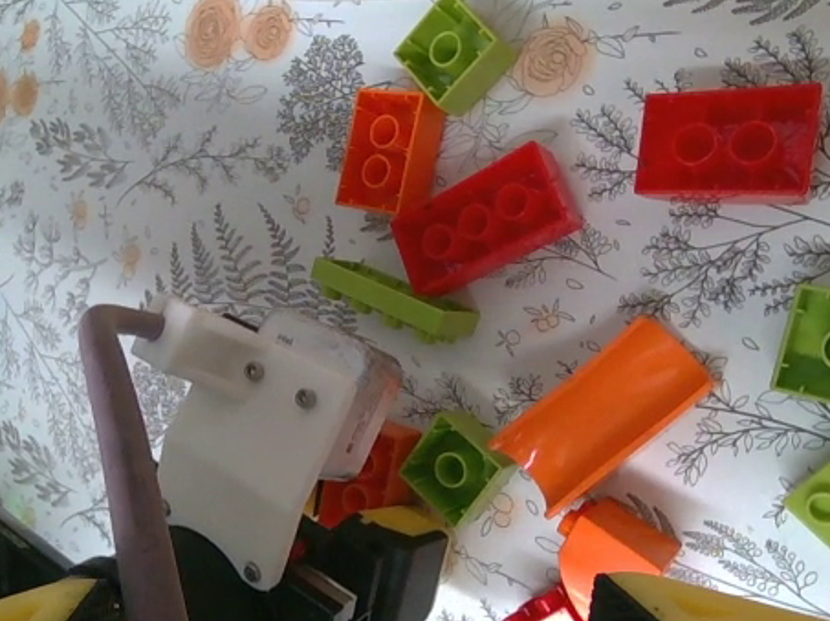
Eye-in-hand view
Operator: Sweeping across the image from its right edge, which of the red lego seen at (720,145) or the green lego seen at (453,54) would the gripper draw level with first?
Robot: the red lego
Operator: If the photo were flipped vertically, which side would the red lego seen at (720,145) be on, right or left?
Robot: right
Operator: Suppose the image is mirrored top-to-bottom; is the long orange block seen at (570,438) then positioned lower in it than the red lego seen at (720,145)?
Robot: no
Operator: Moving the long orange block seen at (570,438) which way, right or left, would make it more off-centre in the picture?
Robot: right
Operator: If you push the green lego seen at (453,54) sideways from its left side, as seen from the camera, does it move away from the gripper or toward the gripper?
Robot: away from the gripper
